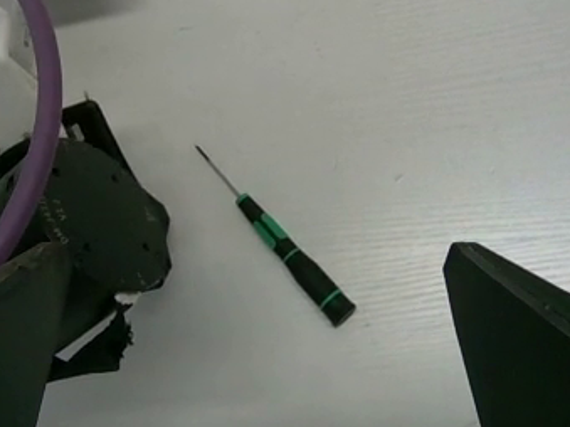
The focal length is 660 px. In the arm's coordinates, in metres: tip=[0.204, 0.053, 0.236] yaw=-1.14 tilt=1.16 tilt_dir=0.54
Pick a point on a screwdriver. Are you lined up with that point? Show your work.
Screwdriver: pixel (318, 286)
Going straight down, the gripper lands at: (363, 318)
Error right in the image ≈ -0.024 m
Error up in the image ≈ 0.018 m
Image right, in the arm's axes = (cos(yaw), sin(yaw)) = (cos(-1.14), sin(-1.14)) = (0.418, -0.909)
Image up, in the arm's axes = (-sin(yaw), cos(yaw)) = (0.909, 0.418)
Move = error right × image right + error up × image up = -0.024 × (0.418, -0.909) + 0.018 × (0.909, 0.418) = (0.006, 0.029) m
New position = tip + move = (0.204, 0.053) + (0.006, 0.029) = (0.210, 0.082) m
Distance to move = √(0.006² + 0.029²) = 0.030 m
Lined up (within 0.02 m)? 0.030 ≥ 0.02, so no
